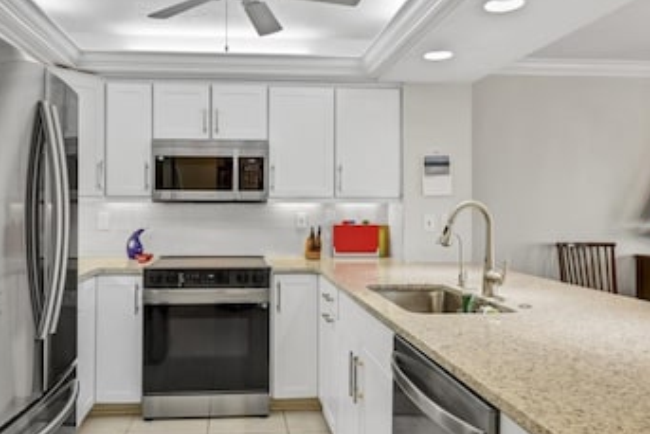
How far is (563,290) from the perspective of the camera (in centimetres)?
263

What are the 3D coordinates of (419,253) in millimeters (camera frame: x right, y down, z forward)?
(671, 259, 4018)

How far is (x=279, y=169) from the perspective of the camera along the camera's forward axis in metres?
3.81

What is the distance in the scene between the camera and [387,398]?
1.95 m

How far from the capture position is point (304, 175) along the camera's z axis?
3.86 m

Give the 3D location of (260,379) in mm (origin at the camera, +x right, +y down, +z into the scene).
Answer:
(-427, 1046, 3465)

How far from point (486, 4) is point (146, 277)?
2.44 m

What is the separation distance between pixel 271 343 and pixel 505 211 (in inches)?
87.1

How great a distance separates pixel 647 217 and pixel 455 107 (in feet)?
6.42

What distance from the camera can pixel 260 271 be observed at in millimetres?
3464

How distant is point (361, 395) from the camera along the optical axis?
2354 mm

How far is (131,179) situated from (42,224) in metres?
2.14

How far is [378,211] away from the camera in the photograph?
422 cm

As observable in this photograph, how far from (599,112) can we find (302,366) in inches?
125

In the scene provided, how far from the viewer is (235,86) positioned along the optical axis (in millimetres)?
3748

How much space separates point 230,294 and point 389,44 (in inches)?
71.4

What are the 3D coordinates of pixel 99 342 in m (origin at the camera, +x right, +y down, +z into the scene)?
(-1.44, 0.79, 3.33)

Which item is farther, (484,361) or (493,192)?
(493,192)

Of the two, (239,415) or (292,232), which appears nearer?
(239,415)

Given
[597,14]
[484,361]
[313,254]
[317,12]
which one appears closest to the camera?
[484,361]

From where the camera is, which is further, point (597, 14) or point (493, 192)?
point (493, 192)

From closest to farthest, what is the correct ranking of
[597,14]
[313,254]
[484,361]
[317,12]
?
[484,361], [597,14], [317,12], [313,254]

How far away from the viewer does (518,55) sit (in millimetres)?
3353
